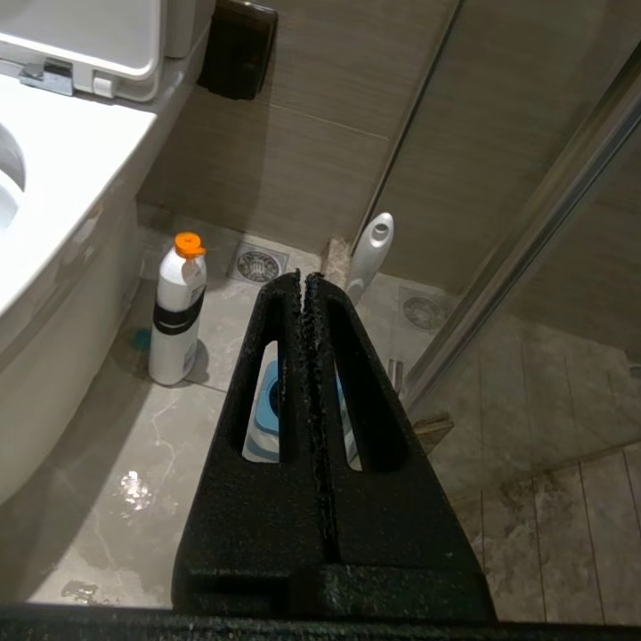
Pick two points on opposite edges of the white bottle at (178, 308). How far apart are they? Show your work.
Actual span ~ 6.4 cm
Edges: (154, 305), (200, 311)
Span in the image = sqrt((200 - 154)**2 + (311 - 305)**2) = 46 px
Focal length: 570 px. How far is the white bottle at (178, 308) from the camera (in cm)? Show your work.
Distance = focal length * actual span / span in the image = 570 * 6.4 / 46 = 79.3 cm
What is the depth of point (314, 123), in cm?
92.5
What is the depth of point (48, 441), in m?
0.778
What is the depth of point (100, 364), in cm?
89.3
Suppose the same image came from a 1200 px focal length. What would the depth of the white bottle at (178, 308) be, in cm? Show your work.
Distance = focal length * actual span / span in the image = 1200 * 6.4 / 46 = 167.0 cm
